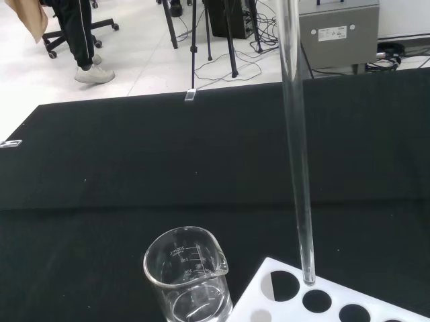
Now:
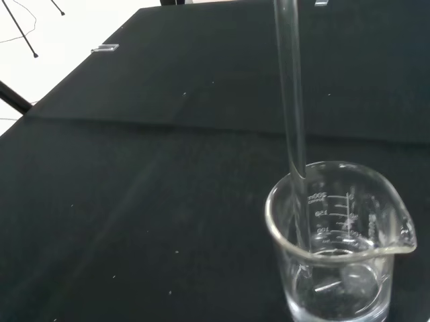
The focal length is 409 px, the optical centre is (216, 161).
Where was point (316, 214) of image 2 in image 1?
[181, 261]
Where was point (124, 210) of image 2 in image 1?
[43, 283]
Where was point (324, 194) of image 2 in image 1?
[183, 248]
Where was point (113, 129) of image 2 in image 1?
[26, 216]
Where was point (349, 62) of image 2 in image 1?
[209, 145]
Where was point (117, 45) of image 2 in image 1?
[21, 140]
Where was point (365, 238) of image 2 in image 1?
[213, 272]
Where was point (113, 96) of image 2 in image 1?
[22, 188]
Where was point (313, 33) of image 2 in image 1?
[183, 123]
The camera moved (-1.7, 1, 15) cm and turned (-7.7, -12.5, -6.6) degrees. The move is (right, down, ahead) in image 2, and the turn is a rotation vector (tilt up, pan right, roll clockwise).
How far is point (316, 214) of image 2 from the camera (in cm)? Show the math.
Match in image 1: (181, 261)
Lens distortion: small
Without the rotation = (181, 261) rotated by (7.7, 12.5, 6.6) degrees = (262, 205)
Shift in x = 262 − 316 = -54 px
Pixels from centre = 262 − 216 = 46 px
Depth = (focal length × move right − pixels from centre × move ahead) ÷ shift = (409 × (-1.7) − 46 × 15) ÷ (-54) = (-695.3 − 690) ÷ (-54) = -1385.3 ÷ (-54) = 25.7 cm
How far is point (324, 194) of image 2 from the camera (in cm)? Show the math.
Match in image 1: (183, 248)
Lens distortion: small
Without the rotation = (183, 248) rotated by (7.7, 12.5, 6.6) degrees = (266, 193)
Shift in x = 266 − 324 = -58 px
Pixels from centre = 266 − 216 = 50 px
Depth = (focal length × move right − pixels from centre × move ahead) ÷ shift = (409 × (-1.7) − 50 × 15) ÷ (-58) = (-695.3 − 750) ÷ (-58) = -1445.3 ÷ (-58) = 24.9 cm
